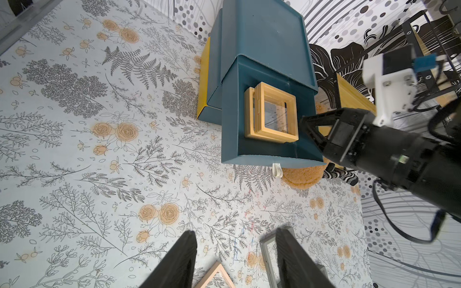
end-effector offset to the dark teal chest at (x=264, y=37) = 0.058 metres right, 0.119 metres up, 0.284 metres forward
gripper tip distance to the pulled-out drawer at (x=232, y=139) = 0.155 metres
